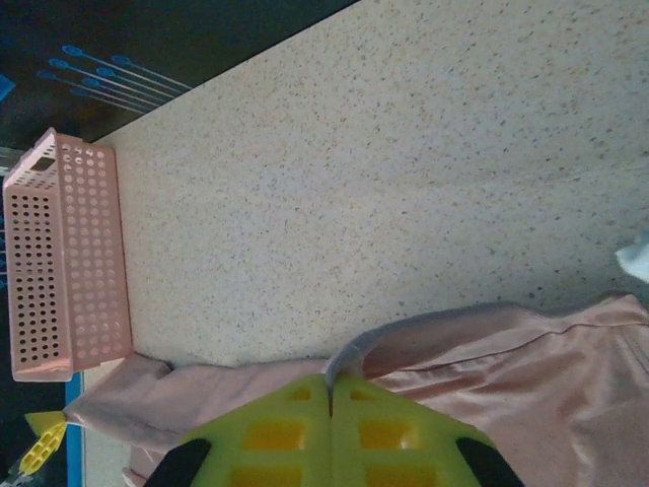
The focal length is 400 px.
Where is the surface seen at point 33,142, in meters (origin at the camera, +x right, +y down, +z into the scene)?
(-0.479, -0.172, 0.643)

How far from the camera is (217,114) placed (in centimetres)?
44.4

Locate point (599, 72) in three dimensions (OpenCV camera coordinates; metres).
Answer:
(0.159, -0.102, 0.229)

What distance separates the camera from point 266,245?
1.299 ft

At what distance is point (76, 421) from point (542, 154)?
562 mm

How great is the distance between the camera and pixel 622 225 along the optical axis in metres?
0.222

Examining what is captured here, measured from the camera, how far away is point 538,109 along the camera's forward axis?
248mm

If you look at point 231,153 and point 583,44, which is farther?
point 231,153

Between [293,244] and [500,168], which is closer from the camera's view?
[500,168]

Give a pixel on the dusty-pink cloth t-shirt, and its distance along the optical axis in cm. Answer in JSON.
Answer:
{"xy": [527, 355], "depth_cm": 23.5}

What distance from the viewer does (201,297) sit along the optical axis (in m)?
0.462

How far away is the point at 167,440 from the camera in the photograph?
436mm

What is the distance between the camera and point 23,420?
44.6 cm

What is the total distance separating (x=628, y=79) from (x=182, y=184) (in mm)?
437

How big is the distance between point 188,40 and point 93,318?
0.370m

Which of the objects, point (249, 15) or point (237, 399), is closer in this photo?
point (249, 15)

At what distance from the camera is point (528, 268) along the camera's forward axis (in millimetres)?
251

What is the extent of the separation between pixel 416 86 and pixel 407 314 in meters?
0.172
